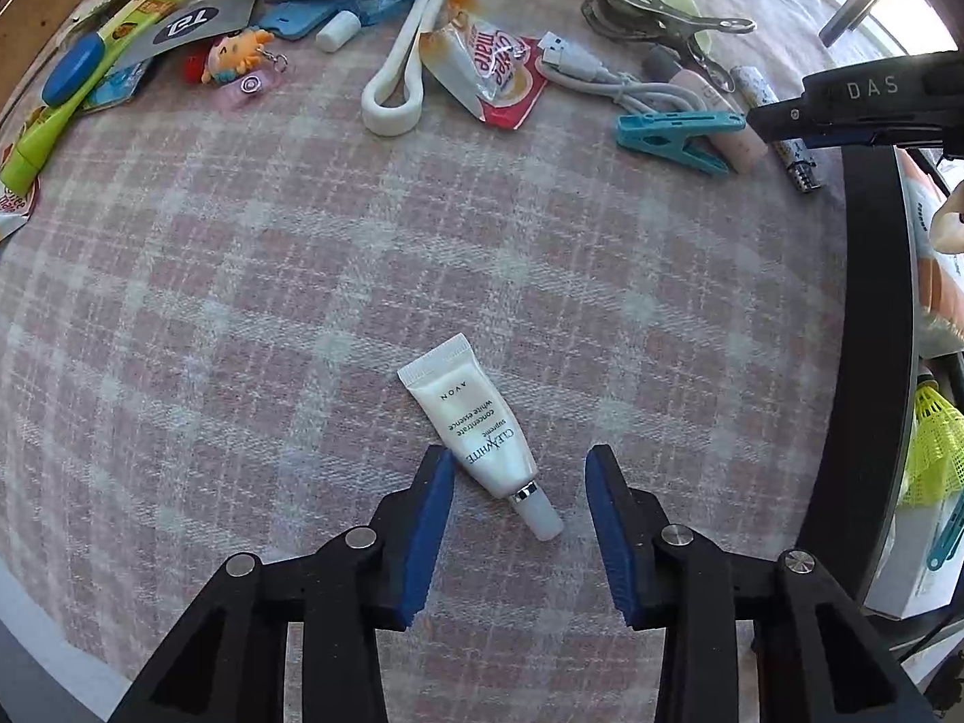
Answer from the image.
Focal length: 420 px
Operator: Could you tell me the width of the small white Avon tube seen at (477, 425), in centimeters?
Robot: 2
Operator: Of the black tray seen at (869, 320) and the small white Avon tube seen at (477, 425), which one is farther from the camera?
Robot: black tray
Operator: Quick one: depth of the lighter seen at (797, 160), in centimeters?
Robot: 17
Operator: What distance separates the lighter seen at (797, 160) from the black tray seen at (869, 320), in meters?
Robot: 0.09
